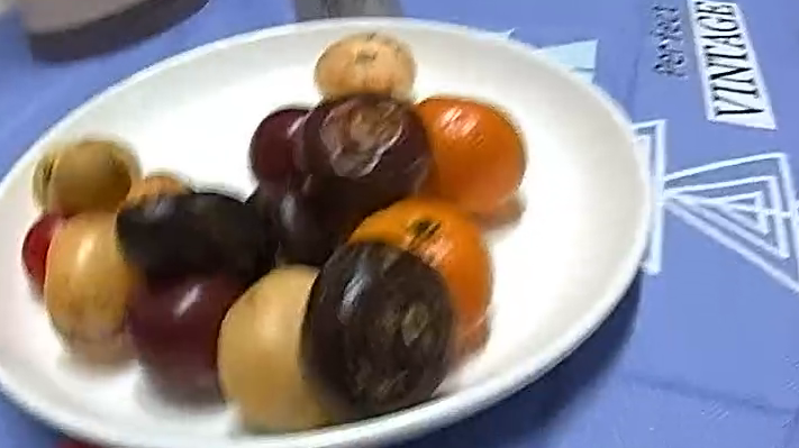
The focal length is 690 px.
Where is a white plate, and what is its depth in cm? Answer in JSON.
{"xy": [572, 255], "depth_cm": 22.0}
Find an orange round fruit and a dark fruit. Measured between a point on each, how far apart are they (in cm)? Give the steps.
Orange round fruit: pixel (479, 148), depth ≈ 22.2 cm
Dark fruit: pixel (379, 336), depth ≈ 15.5 cm
Gap in the image plane ≈ 7.3 cm
Depth gap = 22.2 − 15.5 = 6.7 cm
Total distance = √(gap in the image plane² + depth gap²) = √(7.3² + 6.7²) = 9.9 cm
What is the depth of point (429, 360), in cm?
16.0
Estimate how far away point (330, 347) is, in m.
0.156
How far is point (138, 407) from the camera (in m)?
0.210
